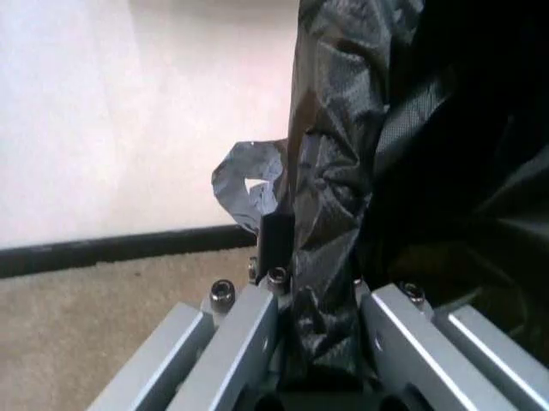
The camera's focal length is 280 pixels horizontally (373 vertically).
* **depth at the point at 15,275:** 51 cm
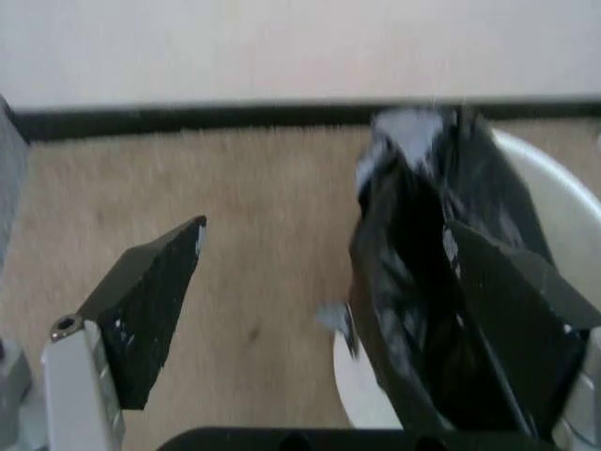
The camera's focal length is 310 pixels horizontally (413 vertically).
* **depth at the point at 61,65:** 45 cm
